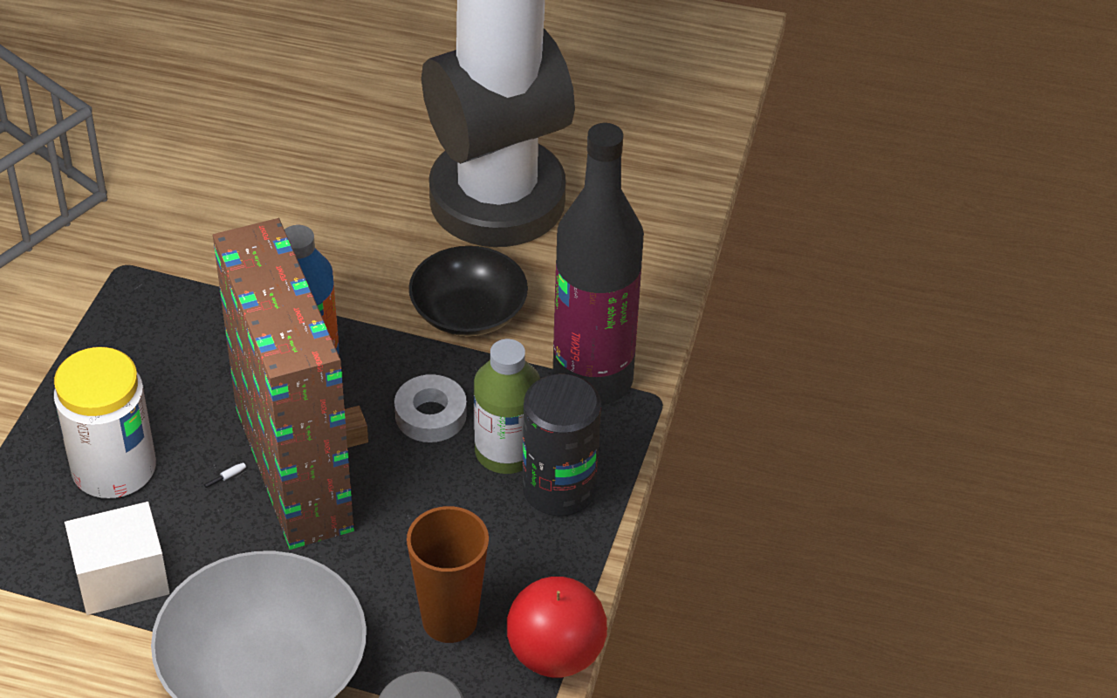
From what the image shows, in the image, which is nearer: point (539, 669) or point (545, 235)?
point (539, 669)

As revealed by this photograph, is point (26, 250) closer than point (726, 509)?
Yes

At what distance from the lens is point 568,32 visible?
2.351 meters

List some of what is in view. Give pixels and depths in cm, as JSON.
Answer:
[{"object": "jar", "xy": [104, 422], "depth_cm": 182.0}, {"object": "bottle", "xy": [599, 275], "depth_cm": 185.9}]

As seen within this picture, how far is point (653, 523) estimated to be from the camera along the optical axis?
107.41 inches

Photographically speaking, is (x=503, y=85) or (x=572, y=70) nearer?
(x=503, y=85)

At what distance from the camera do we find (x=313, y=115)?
225.0 cm

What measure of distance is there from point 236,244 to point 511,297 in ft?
1.136

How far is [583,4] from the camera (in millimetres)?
2384

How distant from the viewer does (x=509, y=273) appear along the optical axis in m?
2.070

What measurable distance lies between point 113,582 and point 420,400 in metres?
0.339

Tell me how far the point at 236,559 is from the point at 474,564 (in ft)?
0.712

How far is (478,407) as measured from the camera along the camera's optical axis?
1884 mm

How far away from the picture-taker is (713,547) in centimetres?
270.4

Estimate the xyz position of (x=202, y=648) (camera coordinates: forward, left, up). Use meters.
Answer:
(1.783, 0.296, -0.249)

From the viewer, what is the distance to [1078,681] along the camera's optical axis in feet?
8.466

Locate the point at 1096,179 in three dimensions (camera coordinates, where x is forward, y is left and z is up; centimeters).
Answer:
(318.0, -79.6, 25.1)

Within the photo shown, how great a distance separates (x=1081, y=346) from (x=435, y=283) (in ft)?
3.986
